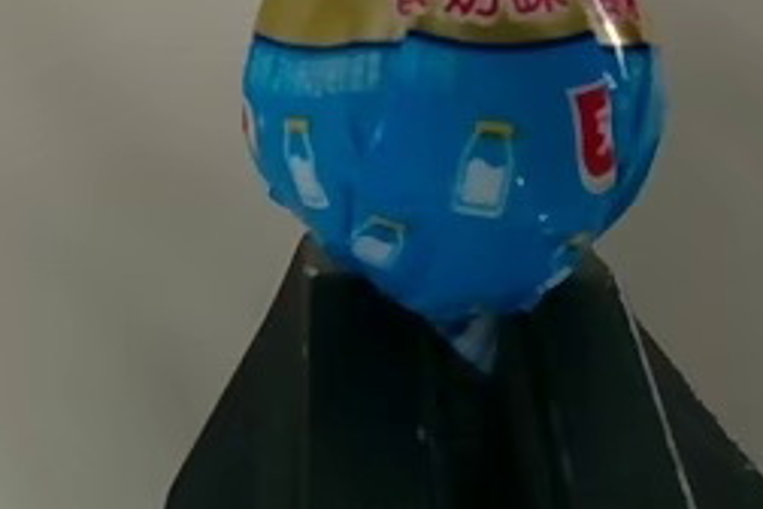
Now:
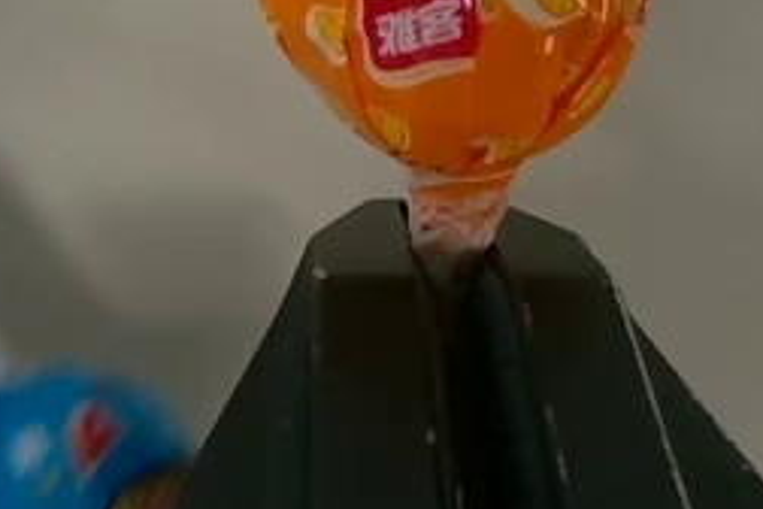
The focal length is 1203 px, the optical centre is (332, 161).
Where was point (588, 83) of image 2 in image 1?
moved
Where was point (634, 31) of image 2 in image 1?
moved
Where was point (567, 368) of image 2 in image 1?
on the gripper
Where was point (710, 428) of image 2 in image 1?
on the gripper
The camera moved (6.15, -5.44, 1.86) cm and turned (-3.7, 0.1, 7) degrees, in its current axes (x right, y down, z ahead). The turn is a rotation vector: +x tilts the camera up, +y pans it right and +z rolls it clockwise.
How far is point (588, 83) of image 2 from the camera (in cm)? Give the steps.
In image 1: it moved, so can't triangulate
Estimated depth ≈ 7.9 cm
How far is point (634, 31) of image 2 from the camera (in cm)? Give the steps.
In image 1: it moved, so can't triangulate
Estimated depth ≈ 8.1 cm
